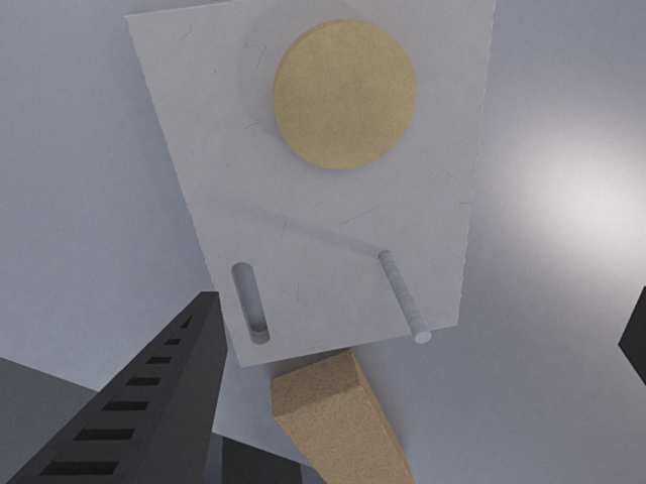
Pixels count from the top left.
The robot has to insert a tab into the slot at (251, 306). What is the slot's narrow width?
Approximately 0.9 cm.
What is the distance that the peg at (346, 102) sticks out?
Approximately 0.8 cm.
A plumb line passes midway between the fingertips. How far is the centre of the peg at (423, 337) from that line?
Approximately 4.6 cm.
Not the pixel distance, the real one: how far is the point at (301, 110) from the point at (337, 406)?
Approximately 15.4 cm.
